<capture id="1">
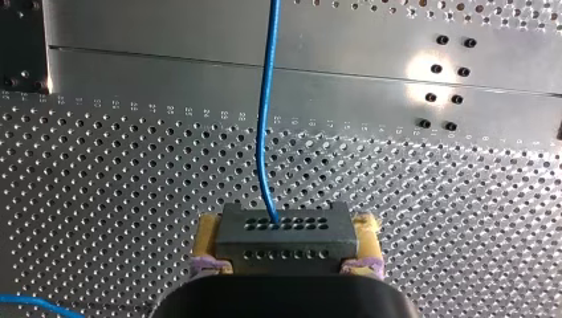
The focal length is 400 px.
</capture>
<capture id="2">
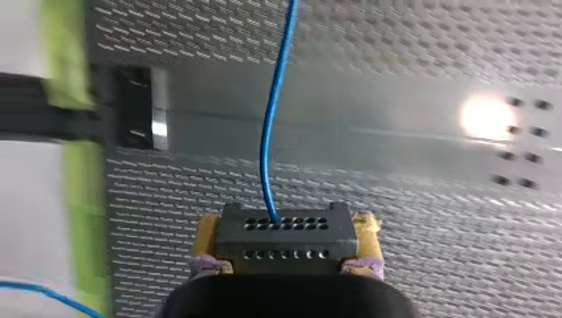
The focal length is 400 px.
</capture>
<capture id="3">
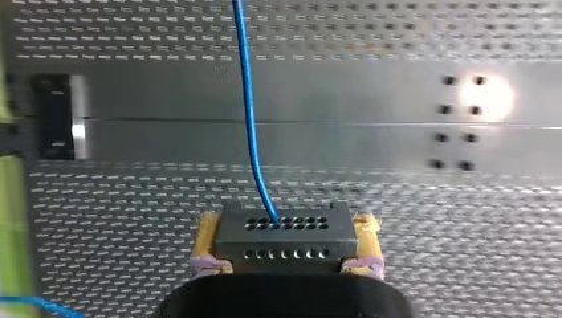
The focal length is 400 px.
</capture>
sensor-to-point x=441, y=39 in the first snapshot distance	434 millimeters
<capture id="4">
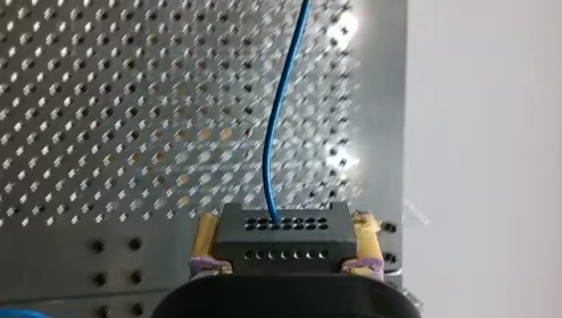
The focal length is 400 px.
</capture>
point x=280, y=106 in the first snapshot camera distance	454 millimeters
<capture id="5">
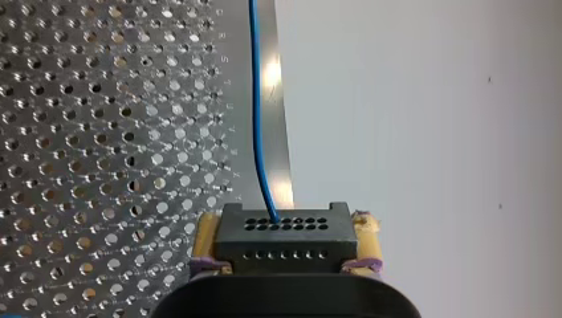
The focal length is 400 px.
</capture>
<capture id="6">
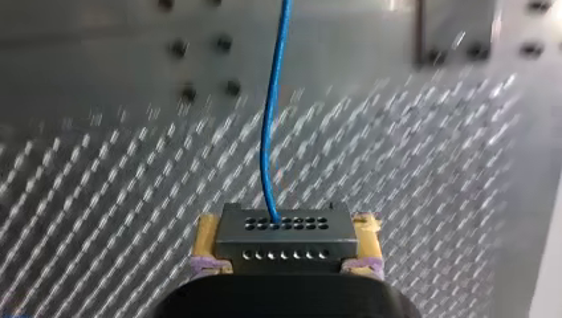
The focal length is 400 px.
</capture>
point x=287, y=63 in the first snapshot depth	440 millimeters
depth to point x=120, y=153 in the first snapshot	465 millimeters
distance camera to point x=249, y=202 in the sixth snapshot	319 millimeters
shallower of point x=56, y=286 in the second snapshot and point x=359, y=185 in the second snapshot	point x=359, y=185 in the second snapshot
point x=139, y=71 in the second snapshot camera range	491 millimeters
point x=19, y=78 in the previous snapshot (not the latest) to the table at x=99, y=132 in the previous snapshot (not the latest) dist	70 millimeters
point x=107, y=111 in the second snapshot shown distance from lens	509 millimeters
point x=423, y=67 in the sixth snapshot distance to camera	283 millimeters
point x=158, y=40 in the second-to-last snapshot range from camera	335 millimeters
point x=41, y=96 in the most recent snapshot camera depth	265 millimeters
